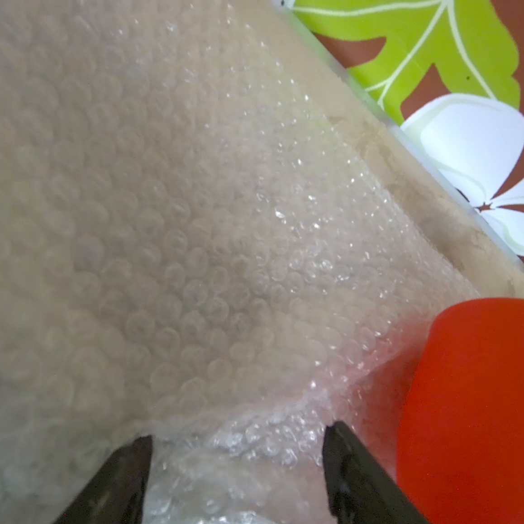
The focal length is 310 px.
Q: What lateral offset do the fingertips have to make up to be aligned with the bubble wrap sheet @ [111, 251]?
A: left: 0.04 m
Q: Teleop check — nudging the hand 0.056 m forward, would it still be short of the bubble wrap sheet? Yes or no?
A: no
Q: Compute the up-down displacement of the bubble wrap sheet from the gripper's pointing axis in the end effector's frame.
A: up: 0.05 m
